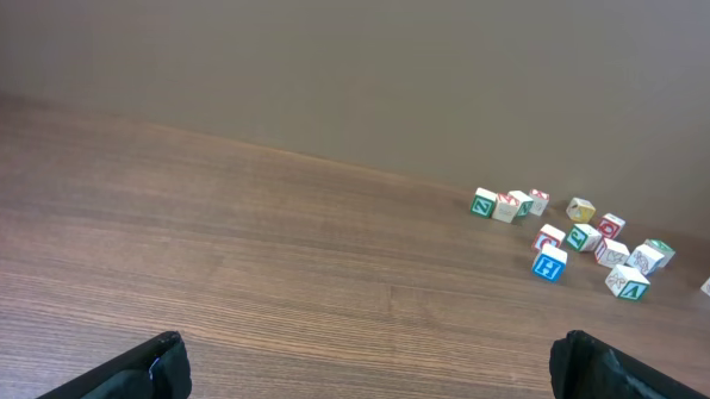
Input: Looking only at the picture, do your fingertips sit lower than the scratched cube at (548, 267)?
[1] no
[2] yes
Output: 2
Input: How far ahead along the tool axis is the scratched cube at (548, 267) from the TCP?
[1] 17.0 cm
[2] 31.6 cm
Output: 2
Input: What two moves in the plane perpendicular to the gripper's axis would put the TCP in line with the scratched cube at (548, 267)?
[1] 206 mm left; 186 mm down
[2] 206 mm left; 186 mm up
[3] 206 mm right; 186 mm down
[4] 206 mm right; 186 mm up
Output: 3
